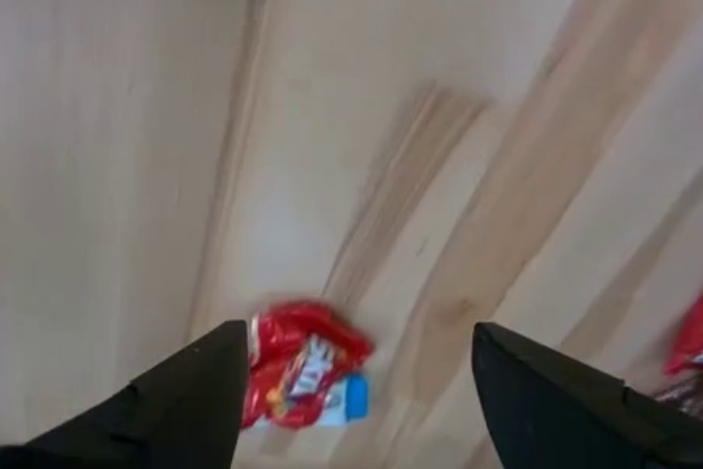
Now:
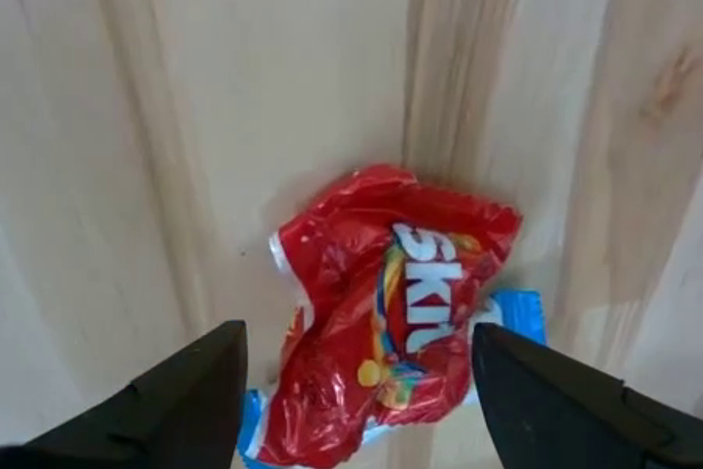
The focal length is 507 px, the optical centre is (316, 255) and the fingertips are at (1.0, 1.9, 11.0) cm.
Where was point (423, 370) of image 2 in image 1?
[297, 402]
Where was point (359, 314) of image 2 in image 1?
[278, 367]
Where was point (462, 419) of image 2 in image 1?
[312, 434]
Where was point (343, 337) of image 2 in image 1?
[267, 374]
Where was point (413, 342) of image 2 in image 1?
[296, 389]
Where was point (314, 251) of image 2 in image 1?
[270, 332]
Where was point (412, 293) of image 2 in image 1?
[305, 368]
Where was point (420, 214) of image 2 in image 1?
[325, 331]
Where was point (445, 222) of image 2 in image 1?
[337, 338]
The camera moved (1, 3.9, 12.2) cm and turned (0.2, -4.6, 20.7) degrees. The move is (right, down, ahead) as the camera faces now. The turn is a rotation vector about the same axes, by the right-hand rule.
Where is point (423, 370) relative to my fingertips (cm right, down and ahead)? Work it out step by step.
Match in image 1: (297, 402)
Lens distortion: small
With the camera's turn undone = (297, 402) rotated by (-0.2, 4.6, -20.7) degrees = (391, 394)
Parallax in x = 391 - 423 = -32 px
Pixels from centre = 391 - 316 = 75 px
Depth = (focal length * move right - pixels from centre * move ahead) / parallax = (507 * 1 - 75 * 12.2) / (-32) = (507 - 915) / (-32) = -408 / (-32) = 12.8 cm
Right of the camera = (x - centre x) * depth / focal length = (423 - 316) * 12.8 / 507 = 2.7 cm
Down from the camera = (y - centre y) * depth / focal length = (370 - 255) * 12.8 / 507 = 2.9 cm
Offset = (right, down, depth) - fingertips = (2.7, 2.9, 12.8) - (1.0, 1.9, 11.0) = (1.7, 1.0, 1.8) cm
Would closing now pinch that exact spot? maybe
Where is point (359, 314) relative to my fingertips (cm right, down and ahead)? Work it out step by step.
Match in image 1: (278, 367)
Lens distortion: small
With the camera's turn undone = (278, 367) rotated by (-0.2, 4.6, -20.7) degrees = (360, 368)
Parallax in y = 368 - 314 = 54 px
Pixels from centre = 368 - 255 = 113 px
Depth = (focal length * move down - pixels from centre * move ahead) / parallax = (507 * 3.9 - 113 * 12.2) / 54 = (1977.3 - 1378.6) / 54 = 598.7 / 54 = 11.1 cm
Right of the camera = (x - centre x) * depth / focal length = (359 - 316) * 11.1 / 507 = 0.9 cm
Down from the camera = (y - centre y) * depth / focal length = (314 - 255) * 11.1 / 507 = 1.3 cm
Offset = (right, down, depth) - fingertips = (0.9, 1.3, 11.1) - (1.0, 1.9, 11.0) = (-0.1, -0.6, 0.1) cm
Would closing now pinch that exact spot? yes
